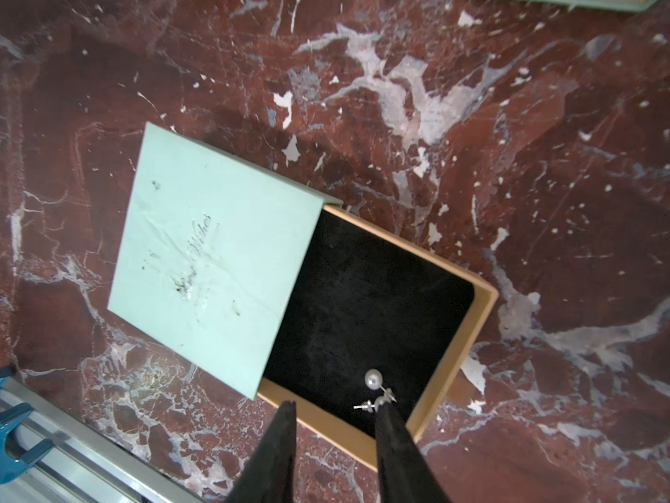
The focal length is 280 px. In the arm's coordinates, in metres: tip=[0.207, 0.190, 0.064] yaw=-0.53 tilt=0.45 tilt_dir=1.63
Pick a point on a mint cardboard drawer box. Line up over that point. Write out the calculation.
Mint cardboard drawer box: at (285, 294)
Going straight down, the gripper lands at: (357, 360)
Gap right in the image: about -0.028 m
Gap up in the image: about 0.032 m
Image right, in the arm's axes = (cos(yaw), sin(yaw)) = (cos(-0.53), sin(-0.53)) = (0.863, -0.506)
Image up, in the arm's axes = (-sin(yaw), cos(yaw)) = (0.506, 0.863)
Move = gap right * image right + gap up * image up = -0.028 * (0.863, -0.506) + 0.032 * (0.506, 0.863) = (-0.008, 0.042) m
Target = tip + move = (0.207, 0.190) + (-0.008, 0.042) = (0.199, 0.232) m
Distance to move = sqrt((-0.008)^2 + 0.042^2) = 0.043 m
Already lined up (within 0.02 m)? 0.043 >= 0.02, so no
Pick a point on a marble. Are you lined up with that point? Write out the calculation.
Marble: at (533, 135)
Going straight down, the gripper lands at: (357, 360)
Gap right in the image: about 0.073 m
Gap up in the image: about 0.096 m
Image right, in the arm's axes = (cos(yaw), sin(yaw)) = (cos(-0.53), sin(-0.53)) = (0.863, -0.506)
Image up, in the arm's axes = (-sin(yaw), cos(yaw)) = (0.506, 0.863)
Move = gap right * image right + gap up * image up = 0.073 * (0.863, -0.506) + 0.096 * (0.506, 0.863) = (0.112, 0.046) m
Target = tip + move = (0.207, 0.190) + (0.112, 0.046) = (0.319, 0.236) m
Distance to move = sqrt(0.112^2 + 0.046^2) = 0.121 m
Lined up (within 0.02 m)? 0.121 >= 0.02, so no
